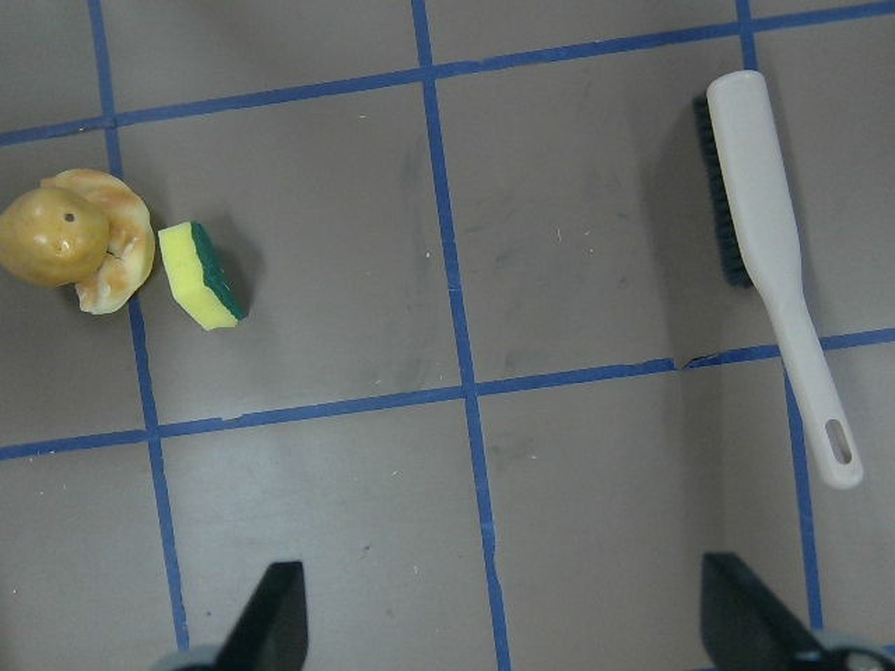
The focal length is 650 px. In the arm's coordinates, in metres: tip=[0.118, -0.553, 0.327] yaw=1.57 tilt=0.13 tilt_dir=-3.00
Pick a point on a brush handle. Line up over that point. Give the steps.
Brush handle: at (831, 441)
Spot straight below the gripper: (479, 427)
Error right in the picture ≈ 0.220 m
Error up in the picture ≈ -0.005 m
Picture right, in the arm's axes = (cos(yaw), sin(yaw)) = (cos(1.57), sin(1.57)) = (0.001, 1.000)
Picture up, in the arm's axes = (-sin(yaw), cos(yaw)) = (-1.000, 0.001)
Move = error right × picture right + error up × picture up = 0.220 × (0.001, 1.000) + (-0.005) × (-1.000, 0.001) = (0.005, 0.220) m
Target = tip + move = (0.118, -0.553) + (0.005, 0.220) = (0.123, -0.333) m
Length of the move = √(0.005² + 0.220²) = 0.220 m
Already lined up (within 0.02 m)? 0.220 ≥ 0.02, so no
